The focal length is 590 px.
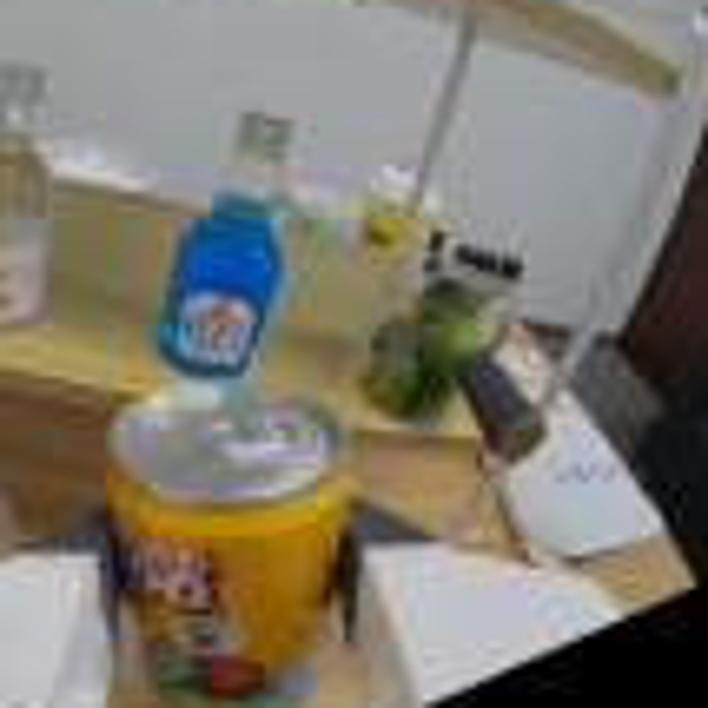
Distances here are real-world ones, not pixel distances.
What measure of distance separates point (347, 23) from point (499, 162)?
2.791ft

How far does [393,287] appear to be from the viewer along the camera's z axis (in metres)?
0.229

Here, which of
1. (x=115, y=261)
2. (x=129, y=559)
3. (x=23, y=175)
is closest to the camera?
(x=129, y=559)

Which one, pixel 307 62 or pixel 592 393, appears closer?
pixel 307 62

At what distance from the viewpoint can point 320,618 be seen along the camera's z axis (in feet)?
0.399

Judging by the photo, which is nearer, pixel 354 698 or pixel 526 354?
pixel 354 698

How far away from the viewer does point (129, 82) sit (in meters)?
1.686

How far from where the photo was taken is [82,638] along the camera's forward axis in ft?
0.264

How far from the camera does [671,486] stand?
1.731m

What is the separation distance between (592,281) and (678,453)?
121.6 cm

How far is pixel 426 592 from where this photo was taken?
0.091 m

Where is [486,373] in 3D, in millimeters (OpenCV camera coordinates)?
(48, 9, 204)

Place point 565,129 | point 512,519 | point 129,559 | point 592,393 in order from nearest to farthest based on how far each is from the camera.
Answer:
point 129,559 < point 512,519 < point 565,129 < point 592,393

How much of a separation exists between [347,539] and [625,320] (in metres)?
3.235

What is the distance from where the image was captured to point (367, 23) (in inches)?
69.87

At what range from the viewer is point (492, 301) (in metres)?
0.234

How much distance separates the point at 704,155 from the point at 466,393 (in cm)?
303.5

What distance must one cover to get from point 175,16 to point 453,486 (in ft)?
5.817

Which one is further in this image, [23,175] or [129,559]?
[23,175]

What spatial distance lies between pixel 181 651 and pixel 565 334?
3.018 m

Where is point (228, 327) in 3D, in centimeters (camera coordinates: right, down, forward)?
(-4.5, -0.9, 20.5)

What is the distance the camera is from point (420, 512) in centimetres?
43.4

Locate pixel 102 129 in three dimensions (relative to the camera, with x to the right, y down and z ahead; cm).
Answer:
(-86.1, -77.0, 175.8)
